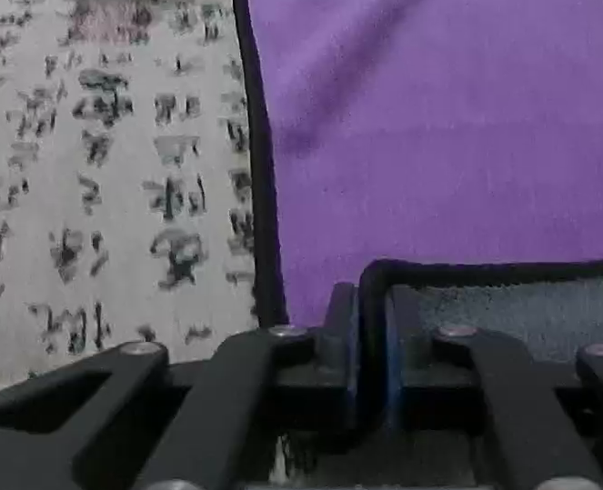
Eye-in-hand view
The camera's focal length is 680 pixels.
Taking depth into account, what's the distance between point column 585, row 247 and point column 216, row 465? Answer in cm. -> Around 18.1 cm, point to point.
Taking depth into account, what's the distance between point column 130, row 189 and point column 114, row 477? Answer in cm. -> Around 16.6 cm, point to point.
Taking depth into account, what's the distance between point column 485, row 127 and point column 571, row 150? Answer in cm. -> Around 3.7 cm, point to point.
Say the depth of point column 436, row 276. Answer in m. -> 0.185 m or so.
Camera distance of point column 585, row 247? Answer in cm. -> Roughly 21.5 cm.
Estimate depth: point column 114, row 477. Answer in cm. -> About 7.7 cm from the camera.
